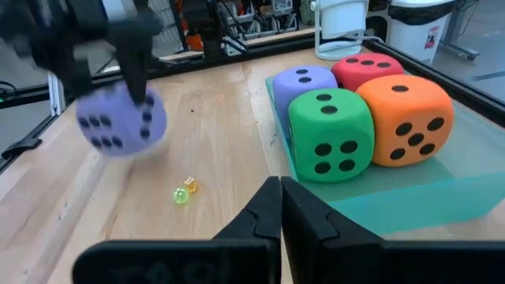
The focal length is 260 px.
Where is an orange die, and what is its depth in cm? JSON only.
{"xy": [409, 103], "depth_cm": 24.8}
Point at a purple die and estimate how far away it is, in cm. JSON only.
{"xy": [123, 126], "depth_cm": 32.0}
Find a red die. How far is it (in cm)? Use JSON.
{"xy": [361, 67], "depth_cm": 32.8}
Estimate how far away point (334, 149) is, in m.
0.26
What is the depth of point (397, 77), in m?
0.29
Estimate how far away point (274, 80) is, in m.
0.34
